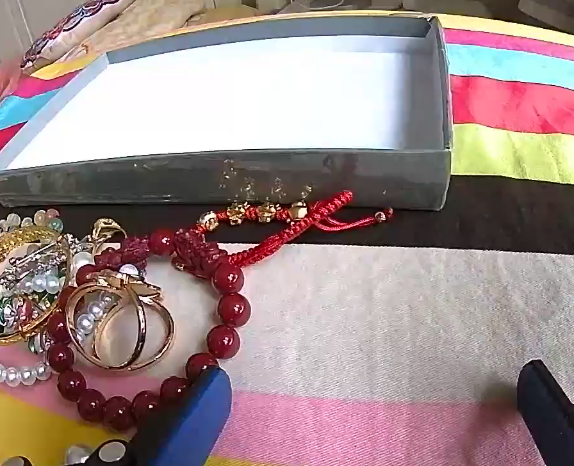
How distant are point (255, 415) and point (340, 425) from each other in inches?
1.06

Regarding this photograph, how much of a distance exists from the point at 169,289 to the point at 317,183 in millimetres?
73

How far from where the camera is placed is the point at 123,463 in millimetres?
68

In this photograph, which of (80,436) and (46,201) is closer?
(80,436)

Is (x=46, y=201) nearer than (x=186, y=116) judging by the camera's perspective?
Yes

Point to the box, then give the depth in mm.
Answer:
(220,177), 167 mm

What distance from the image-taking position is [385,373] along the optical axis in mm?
115

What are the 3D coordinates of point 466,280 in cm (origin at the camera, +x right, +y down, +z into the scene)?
(6.4, 1.7, 13.1)

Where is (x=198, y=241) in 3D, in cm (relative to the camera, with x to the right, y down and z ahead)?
(-3.5, 0.3, 15.2)

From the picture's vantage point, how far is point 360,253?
14.8cm

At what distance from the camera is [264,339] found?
13.2 centimetres

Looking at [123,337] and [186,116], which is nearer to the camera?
[123,337]

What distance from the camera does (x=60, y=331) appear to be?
0.13 meters

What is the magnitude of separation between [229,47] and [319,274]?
0.23 m

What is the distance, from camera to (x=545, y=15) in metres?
0.53

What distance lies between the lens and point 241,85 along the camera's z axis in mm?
260

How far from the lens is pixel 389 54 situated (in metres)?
0.26

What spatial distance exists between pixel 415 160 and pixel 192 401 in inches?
4.26
